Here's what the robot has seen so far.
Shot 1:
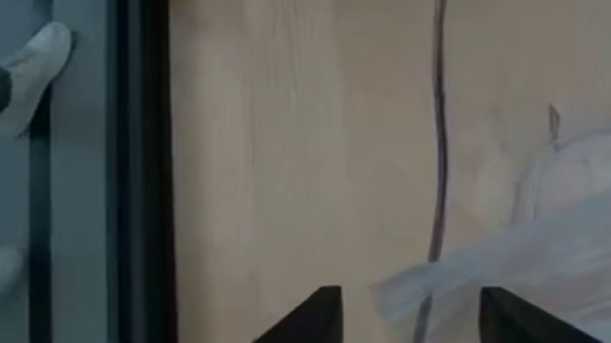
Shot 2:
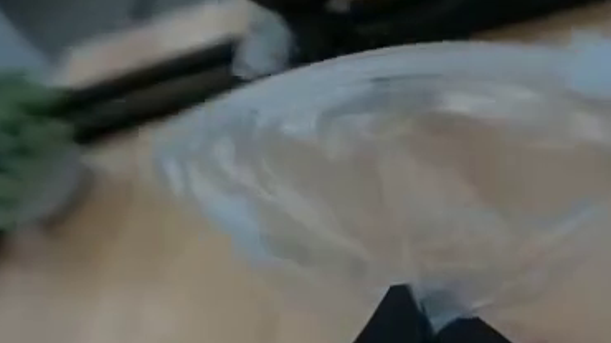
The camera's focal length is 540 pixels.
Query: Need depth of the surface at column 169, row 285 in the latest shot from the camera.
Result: ~43.0cm
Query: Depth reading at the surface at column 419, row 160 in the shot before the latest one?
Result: ~19.9cm
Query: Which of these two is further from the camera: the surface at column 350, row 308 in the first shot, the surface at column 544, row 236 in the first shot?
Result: the surface at column 350, row 308 in the first shot
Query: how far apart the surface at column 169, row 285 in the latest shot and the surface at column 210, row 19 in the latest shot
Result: ~33.6cm
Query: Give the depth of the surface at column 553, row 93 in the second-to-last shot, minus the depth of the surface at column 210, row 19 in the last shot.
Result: -45.8cm
